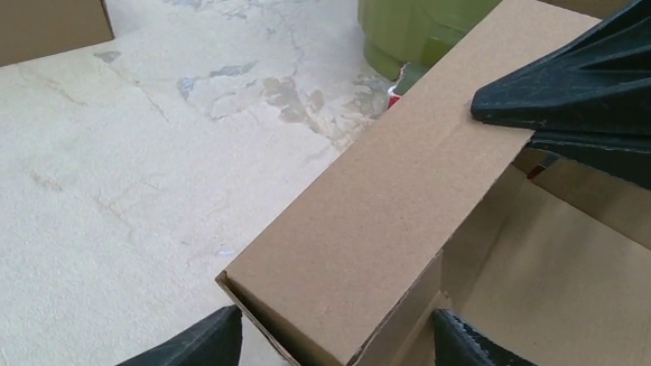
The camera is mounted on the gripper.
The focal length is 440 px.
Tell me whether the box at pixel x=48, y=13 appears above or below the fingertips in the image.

In the image, the box at pixel x=48, y=13 is above the fingertips.

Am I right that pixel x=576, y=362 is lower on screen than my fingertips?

Yes.

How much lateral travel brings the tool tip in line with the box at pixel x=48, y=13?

Looks like 211 mm to the left.

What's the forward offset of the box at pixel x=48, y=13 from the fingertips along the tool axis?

That'd be 246 mm.

